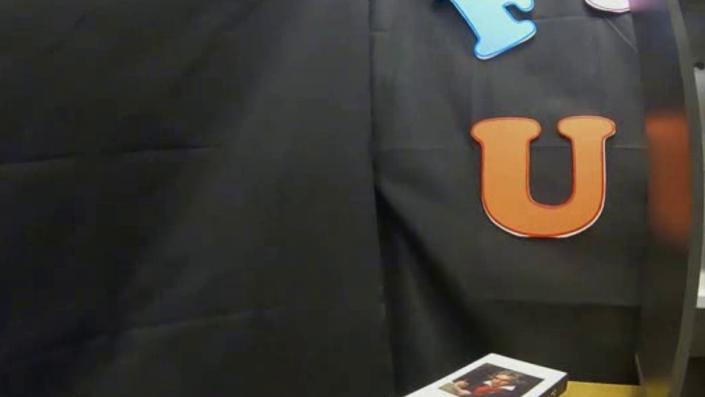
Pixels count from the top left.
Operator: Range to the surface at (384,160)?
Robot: 0.962 m
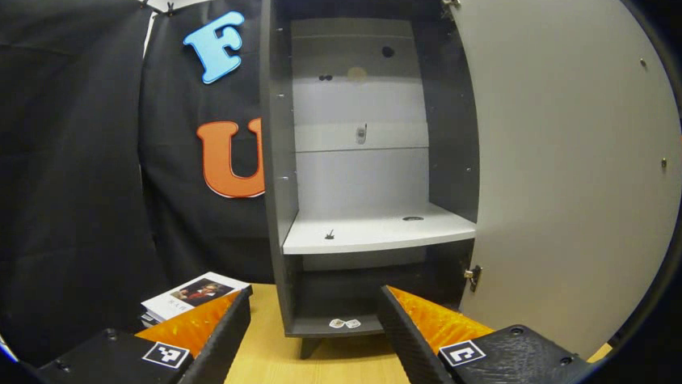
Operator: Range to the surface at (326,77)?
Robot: 0.592 m
